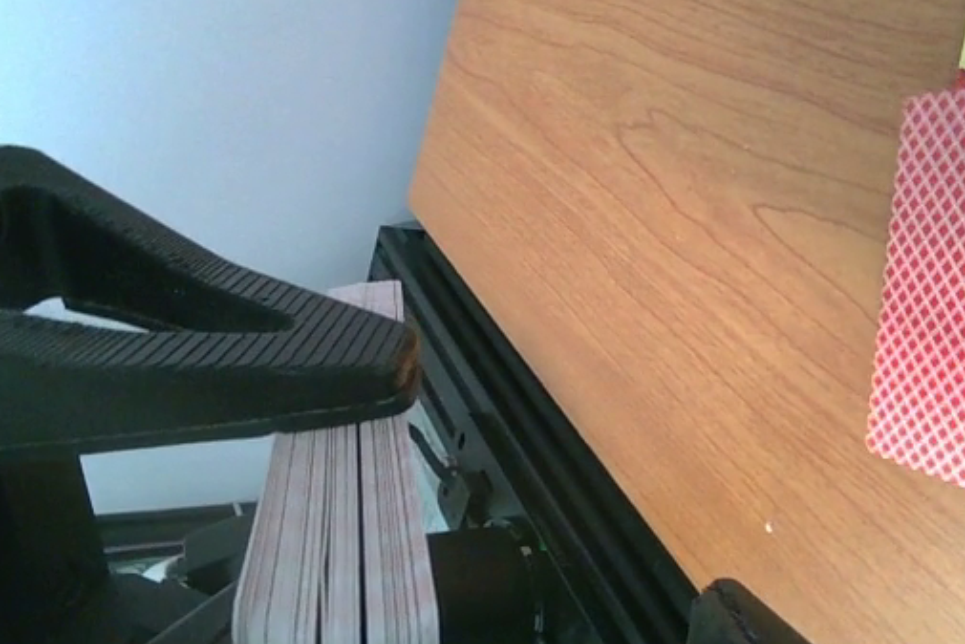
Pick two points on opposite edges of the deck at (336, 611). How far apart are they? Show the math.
Real size ~ 1.6 cm
Edge pixels: (233, 613), (436, 610)
Apparent size = sqrt((436 - 233)**2 + (613 - 610)**2) = 203 px
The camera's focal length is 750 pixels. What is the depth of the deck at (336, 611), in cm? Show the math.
Distance from the camera = focal length * real size / apparent size = 750 * 1.6 / 203 = 5.9 cm
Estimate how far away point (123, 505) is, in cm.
62.9
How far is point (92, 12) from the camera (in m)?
0.416
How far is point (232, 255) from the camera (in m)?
0.531
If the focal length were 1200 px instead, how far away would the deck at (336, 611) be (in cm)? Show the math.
Distance from the camera = focal length * real size / apparent size = 1200 * 1.6 / 203 = 9.5 cm
